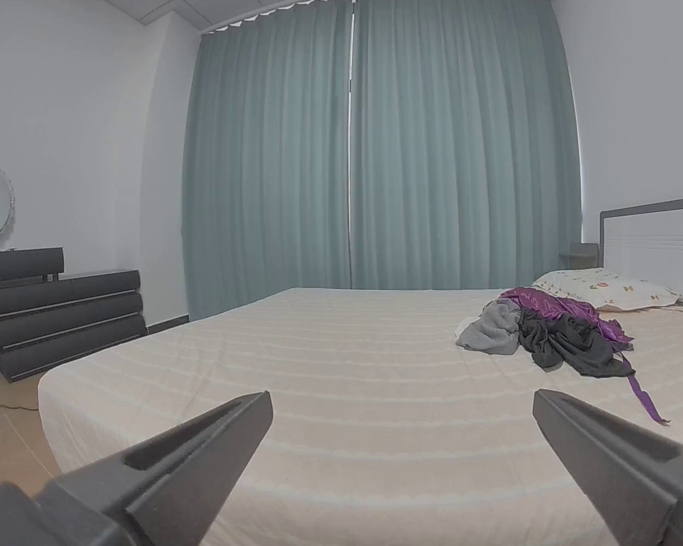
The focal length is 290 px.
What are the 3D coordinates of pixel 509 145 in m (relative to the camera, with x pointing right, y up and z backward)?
(1.127, 0.887, -1.623)

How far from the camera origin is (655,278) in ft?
2.56

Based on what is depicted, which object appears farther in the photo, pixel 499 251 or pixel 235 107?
pixel 235 107

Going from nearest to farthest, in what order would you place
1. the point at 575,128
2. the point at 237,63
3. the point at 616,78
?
the point at 616,78 → the point at 575,128 → the point at 237,63

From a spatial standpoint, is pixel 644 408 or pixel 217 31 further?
pixel 217 31

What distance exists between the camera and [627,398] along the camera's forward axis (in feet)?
1.06

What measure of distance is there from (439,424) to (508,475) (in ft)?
0.48

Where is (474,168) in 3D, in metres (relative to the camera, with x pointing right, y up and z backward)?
(0.884, 0.720, -1.720)

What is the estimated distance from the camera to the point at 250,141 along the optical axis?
88.09 inches

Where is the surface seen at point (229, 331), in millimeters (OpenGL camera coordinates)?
(-389, -199, -978)

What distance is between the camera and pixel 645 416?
0.26 metres

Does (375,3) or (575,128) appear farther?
(375,3)

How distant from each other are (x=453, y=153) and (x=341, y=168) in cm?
81.2

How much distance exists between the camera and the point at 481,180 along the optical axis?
171.5 centimetres

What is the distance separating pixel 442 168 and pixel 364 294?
1022 millimetres

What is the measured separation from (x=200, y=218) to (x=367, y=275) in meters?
1.59

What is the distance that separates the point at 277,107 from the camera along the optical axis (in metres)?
2.13

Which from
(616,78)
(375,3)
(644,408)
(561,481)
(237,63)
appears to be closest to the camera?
(561,481)

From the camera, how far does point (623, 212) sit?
101.1cm

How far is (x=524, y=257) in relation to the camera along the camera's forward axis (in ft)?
5.55

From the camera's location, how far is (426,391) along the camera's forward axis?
51.7cm

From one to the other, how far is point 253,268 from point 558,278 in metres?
2.16

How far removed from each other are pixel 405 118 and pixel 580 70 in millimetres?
1317
